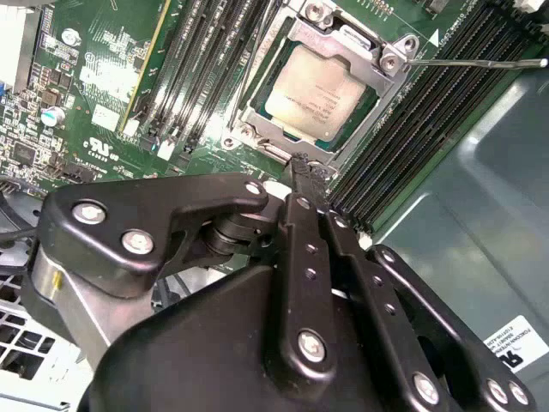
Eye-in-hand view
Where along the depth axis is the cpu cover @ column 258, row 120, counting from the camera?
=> Depth: 191 mm.
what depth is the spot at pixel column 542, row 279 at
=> Roughly 133 mm.
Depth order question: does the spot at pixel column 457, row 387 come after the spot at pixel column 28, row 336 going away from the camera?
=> No
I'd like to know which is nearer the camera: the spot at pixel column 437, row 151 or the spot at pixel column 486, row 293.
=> The spot at pixel column 486, row 293, I think.
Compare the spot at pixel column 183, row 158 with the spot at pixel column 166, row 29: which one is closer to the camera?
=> Looks like the spot at pixel column 166, row 29.
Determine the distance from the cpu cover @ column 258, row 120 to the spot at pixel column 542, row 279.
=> Estimated: 150 mm.
